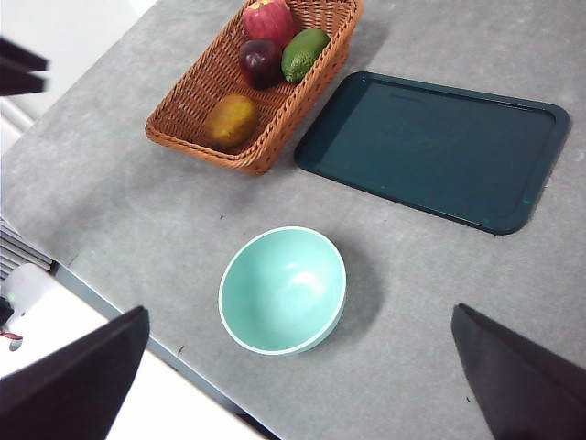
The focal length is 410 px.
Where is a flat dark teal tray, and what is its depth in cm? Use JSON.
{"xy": [430, 148], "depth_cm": 45.4}
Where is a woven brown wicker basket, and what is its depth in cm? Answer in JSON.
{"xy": [302, 77], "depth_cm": 53.0}
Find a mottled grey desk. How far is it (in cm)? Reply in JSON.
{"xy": [138, 211], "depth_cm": 54.9}
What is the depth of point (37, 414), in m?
0.08
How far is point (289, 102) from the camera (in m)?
0.48
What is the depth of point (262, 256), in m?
0.41
